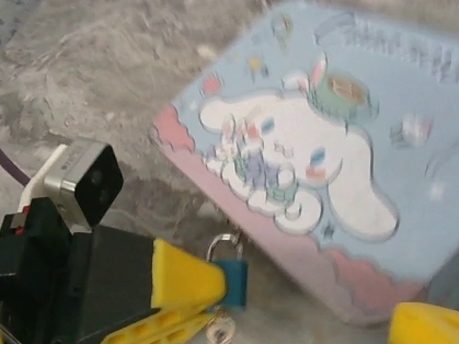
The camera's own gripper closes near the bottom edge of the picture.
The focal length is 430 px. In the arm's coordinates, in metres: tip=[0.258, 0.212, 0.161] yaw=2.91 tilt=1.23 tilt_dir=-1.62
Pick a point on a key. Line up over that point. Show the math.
Key: at (217, 336)
Where the gripper would land: below the image
Gap right in the image ≈ -0.041 m
Gap up in the image ≈ 0.039 m
Image right, in the arm's axes = (cos(yaw), sin(yaw)) = (cos(2.91), sin(2.91)) = (-0.973, 0.230)
Image up, in the arm's axes = (-sin(yaw), cos(yaw)) = (-0.230, -0.973)
Move = gap right * image right + gap up * image up = -0.041 * (-0.973, 0.230) + 0.039 * (-0.230, -0.973) = (0.031, -0.047) m
New position = tip + move = (0.258, 0.212) + (0.031, -0.047) = (0.289, 0.165) m
Distance to move = sqrt(0.031^2 + (-0.047)^2) = 0.056 m
Lined up before the move (within 0.02 m)? 0.056 >= 0.02, so no
